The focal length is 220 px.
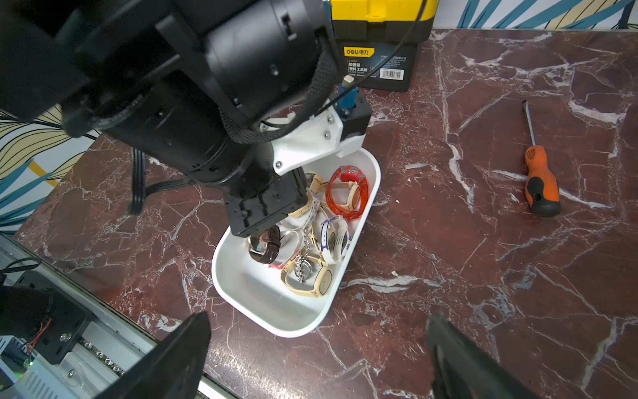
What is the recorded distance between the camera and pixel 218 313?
327 millimetres

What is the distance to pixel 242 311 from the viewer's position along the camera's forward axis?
256 mm

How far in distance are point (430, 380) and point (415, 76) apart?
46.0cm

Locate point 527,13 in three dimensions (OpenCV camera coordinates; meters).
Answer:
(0.431, -0.341, 0.448)

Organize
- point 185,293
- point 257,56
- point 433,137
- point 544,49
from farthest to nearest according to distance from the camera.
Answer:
point 544,49 → point 433,137 → point 185,293 → point 257,56

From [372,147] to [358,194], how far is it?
0.348 feet

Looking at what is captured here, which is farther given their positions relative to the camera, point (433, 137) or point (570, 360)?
point (433, 137)

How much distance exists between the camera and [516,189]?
316 millimetres

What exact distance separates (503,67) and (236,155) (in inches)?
20.35

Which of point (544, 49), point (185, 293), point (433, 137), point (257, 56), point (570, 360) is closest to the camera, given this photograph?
point (257, 56)

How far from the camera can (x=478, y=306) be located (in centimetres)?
26.8

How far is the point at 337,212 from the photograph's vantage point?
326 millimetres

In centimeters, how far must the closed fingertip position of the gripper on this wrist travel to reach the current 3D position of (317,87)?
10.0

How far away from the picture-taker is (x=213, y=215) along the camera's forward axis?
0.399 meters

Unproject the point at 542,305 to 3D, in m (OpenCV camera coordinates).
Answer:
(0.263, 0.117, 0.257)

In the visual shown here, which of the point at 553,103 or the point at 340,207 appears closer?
the point at 340,207

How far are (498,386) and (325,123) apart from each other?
16.6cm

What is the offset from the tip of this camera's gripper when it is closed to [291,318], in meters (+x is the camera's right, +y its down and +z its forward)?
(-0.028, 0.094, 0.191)

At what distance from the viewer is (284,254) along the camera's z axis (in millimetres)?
327

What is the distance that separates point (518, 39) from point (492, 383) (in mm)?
606

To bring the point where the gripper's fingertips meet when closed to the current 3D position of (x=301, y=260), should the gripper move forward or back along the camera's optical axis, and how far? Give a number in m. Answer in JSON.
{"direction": "forward", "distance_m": 0.217}

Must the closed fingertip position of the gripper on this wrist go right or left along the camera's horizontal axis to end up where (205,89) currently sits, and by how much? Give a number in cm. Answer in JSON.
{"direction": "left", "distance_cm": 4.9}

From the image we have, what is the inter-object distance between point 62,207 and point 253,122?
63.7cm

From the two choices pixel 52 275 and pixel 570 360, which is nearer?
pixel 570 360

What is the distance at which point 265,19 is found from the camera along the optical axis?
0.289ft

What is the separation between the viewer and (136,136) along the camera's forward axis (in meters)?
0.107

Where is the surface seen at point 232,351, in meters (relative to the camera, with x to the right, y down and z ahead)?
(-0.108, 0.194, 0.301)
